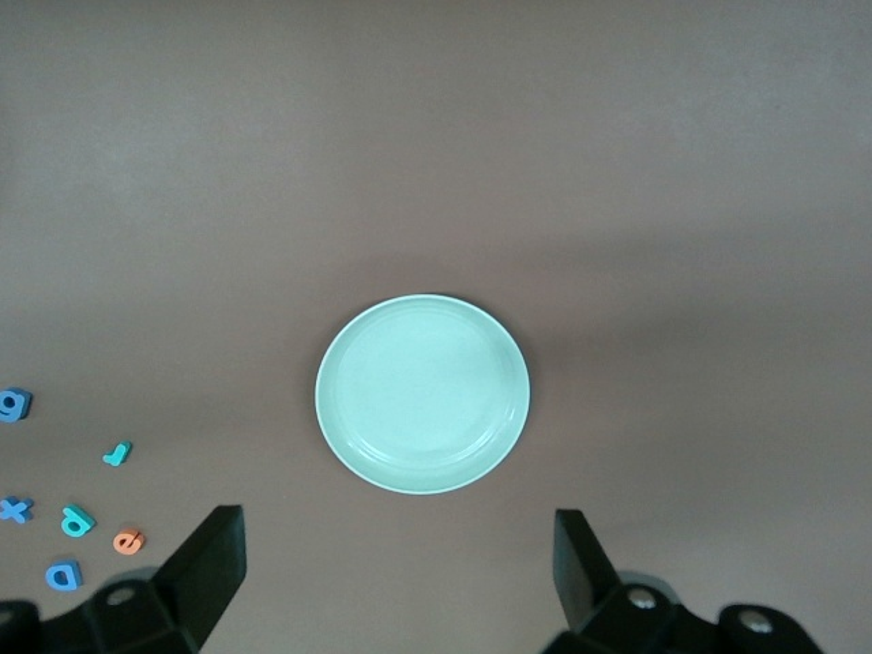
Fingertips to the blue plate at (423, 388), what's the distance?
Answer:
34.3 cm
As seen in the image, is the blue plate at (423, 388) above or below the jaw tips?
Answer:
above
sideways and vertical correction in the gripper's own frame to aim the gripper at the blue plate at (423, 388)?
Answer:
left 0.2 cm, down 3.7 cm
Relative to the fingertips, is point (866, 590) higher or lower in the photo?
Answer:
lower
